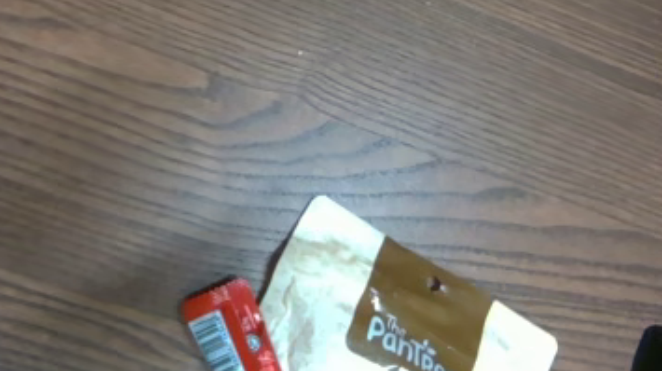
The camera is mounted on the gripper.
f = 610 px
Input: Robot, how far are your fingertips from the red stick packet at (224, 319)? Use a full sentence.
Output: The Euclidean distance from the gripper fingertips to the red stick packet at (224, 319) is 19.5 cm.
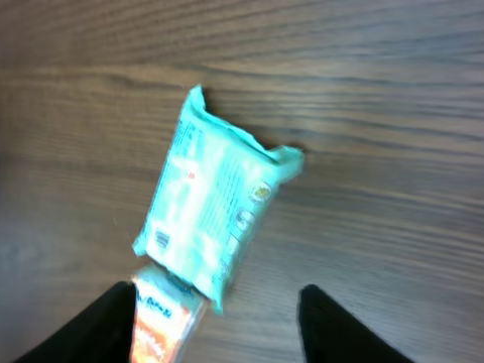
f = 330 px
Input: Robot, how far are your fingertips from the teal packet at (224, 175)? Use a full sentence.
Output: The Euclidean distance from the gripper fingertips to the teal packet at (224, 175) is 9.8 cm.
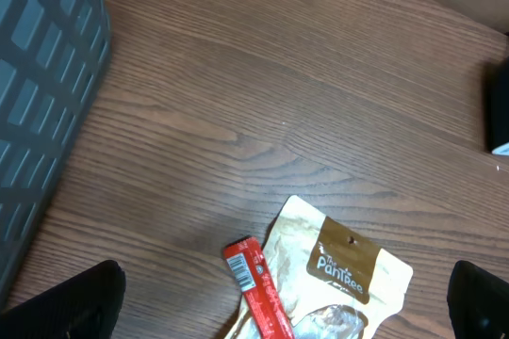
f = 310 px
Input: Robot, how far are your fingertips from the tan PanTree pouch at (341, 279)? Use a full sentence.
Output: The Euclidean distance from the gripper fingertips to the tan PanTree pouch at (341, 279) is 21.2 cm.
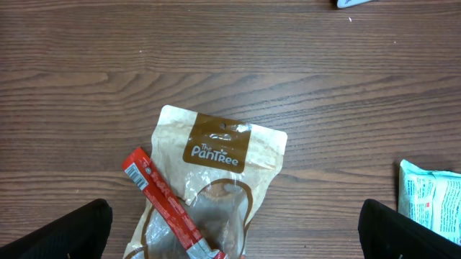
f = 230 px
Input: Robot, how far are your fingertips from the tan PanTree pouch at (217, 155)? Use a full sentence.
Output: The Euclidean distance from the gripper fingertips to the tan PanTree pouch at (217, 155) is 16.7 cm.
